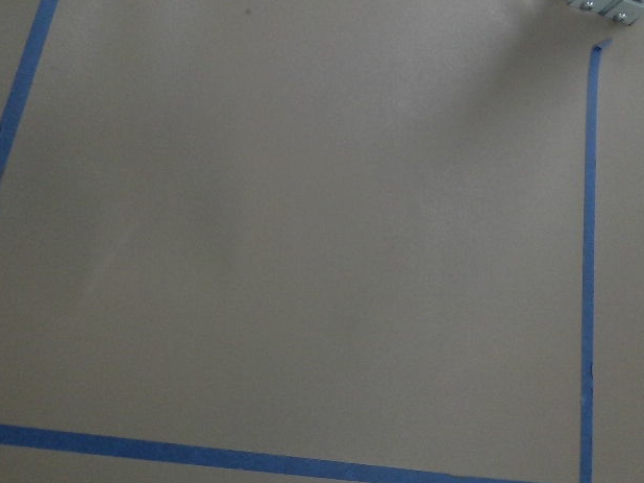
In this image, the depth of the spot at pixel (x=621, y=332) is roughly 35 centimeters.
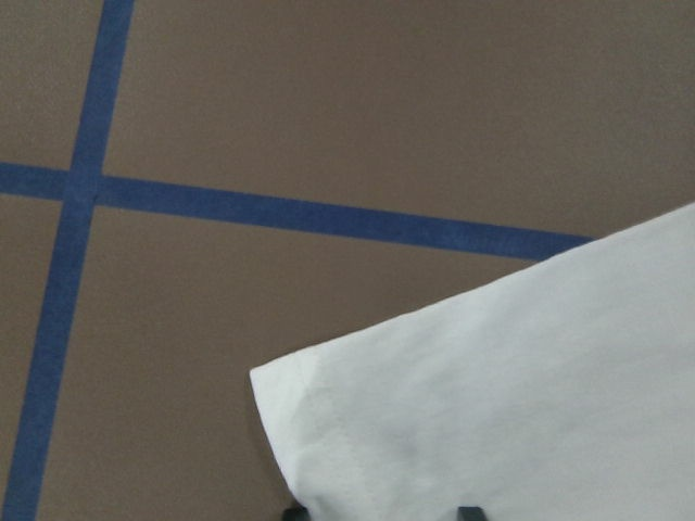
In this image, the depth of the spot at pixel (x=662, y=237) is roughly 16 centimeters.
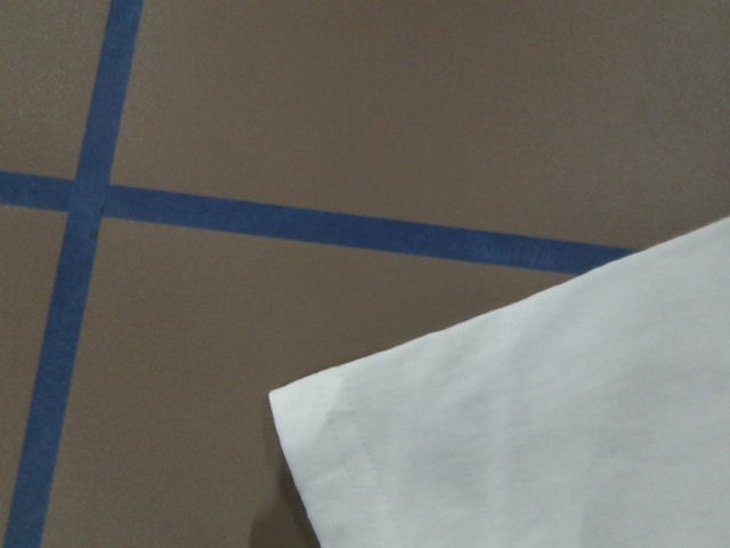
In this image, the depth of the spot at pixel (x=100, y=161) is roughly 16 centimeters.
